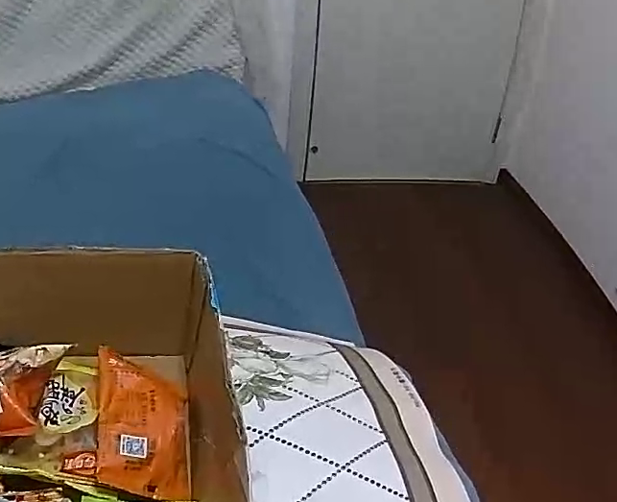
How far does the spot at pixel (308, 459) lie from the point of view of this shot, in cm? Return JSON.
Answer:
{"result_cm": 43.3}
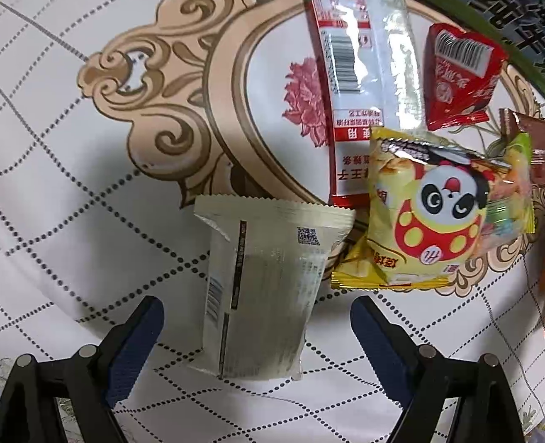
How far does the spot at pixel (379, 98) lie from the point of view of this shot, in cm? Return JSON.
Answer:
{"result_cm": 10.3}
